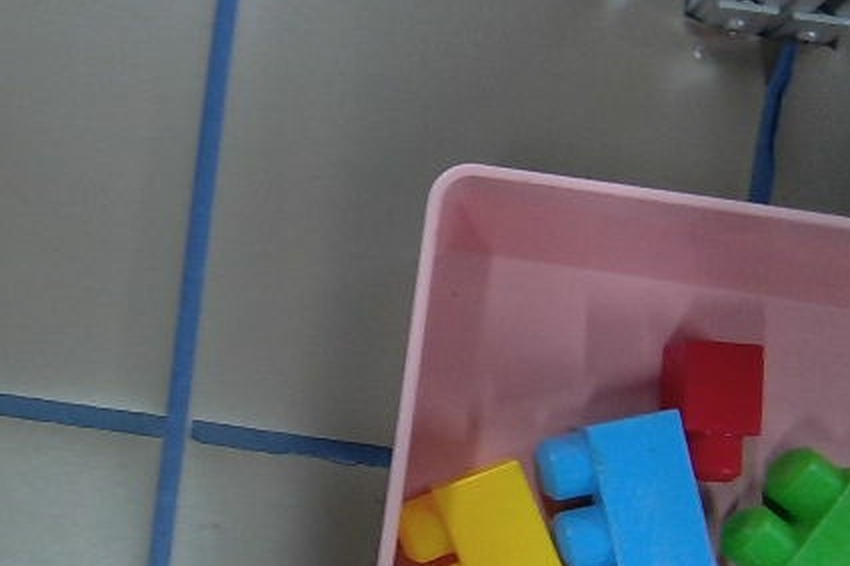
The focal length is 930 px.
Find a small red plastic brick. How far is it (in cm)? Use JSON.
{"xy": [713, 379], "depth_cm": 37.7}
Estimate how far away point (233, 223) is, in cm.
42.1
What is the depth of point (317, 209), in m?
0.42
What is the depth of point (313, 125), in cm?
42.1
